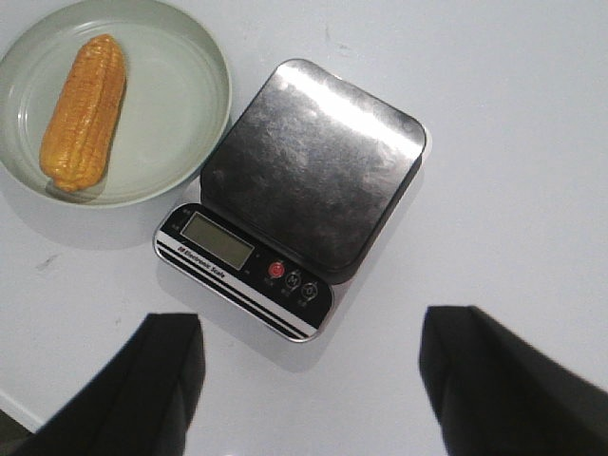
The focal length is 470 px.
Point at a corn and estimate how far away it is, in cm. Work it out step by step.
Position in the image: (84, 108)
Edges: (65, 192), (103, 34)
Span in the image = √((103 − 65)² + (192 − 34)²) = 163 px
Physical span ≈ 13.3 cm
Depth = focal length × physical span ÷ span in the image = 470 × 13.3 ÷ 163 = 38.3 cm
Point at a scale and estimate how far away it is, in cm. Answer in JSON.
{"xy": [313, 165], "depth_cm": 35.5}
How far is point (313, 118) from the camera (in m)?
0.366
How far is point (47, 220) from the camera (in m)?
0.377
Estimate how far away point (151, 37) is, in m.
0.418
